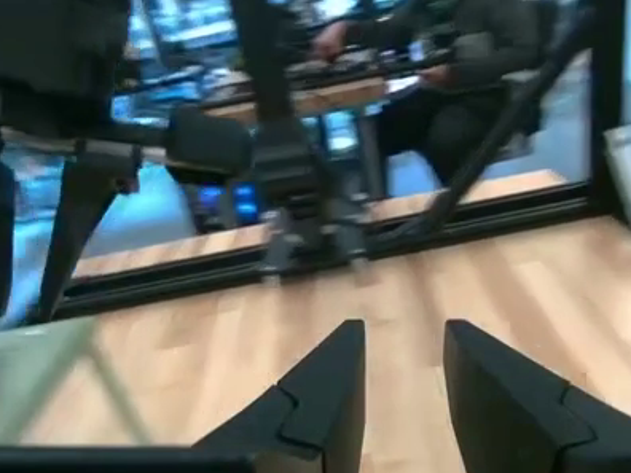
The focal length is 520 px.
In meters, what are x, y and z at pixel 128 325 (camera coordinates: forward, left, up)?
(0.634, 0.223, -0.108)

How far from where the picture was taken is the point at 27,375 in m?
0.284

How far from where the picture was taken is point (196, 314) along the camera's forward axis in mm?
620

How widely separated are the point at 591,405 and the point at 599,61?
589 millimetres

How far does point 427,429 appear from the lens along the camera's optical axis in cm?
37.7

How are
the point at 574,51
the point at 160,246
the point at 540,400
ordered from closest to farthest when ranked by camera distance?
the point at 540,400
the point at 574,51
the point at 160,246

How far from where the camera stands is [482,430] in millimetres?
80

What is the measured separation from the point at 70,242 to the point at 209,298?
411 mm

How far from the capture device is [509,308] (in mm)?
490

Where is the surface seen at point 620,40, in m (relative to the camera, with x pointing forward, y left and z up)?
(0.531, -0.327, 0.210)

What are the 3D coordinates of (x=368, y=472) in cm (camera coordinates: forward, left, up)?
(35.6, -3.8, -16.7)

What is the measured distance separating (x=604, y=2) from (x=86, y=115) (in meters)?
0.518

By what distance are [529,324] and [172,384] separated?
34.4cm

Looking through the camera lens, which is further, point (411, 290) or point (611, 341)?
point (411, 290)

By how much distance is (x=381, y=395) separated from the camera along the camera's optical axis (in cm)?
42.1

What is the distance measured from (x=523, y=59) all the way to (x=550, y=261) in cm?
171.6

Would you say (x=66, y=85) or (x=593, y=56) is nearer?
(x=66, y=85)

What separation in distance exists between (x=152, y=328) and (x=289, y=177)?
23.8cm

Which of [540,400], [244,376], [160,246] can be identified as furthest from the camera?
[160,246]

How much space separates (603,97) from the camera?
0.557 meters

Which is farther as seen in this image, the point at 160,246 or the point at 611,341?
the point at 160,246

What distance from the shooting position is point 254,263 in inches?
26.60

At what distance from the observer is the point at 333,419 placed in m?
0.064
